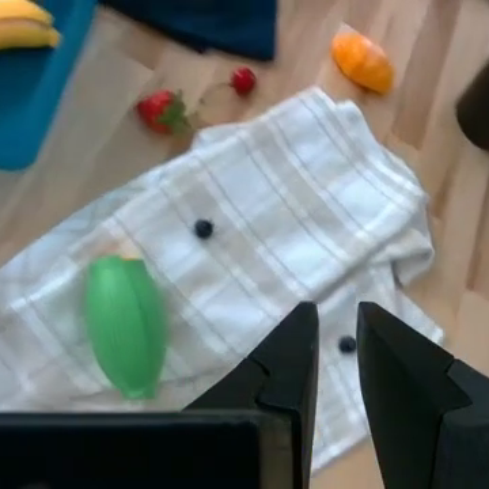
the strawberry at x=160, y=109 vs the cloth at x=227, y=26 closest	strawberry
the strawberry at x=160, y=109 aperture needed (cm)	4
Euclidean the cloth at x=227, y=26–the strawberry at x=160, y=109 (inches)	5
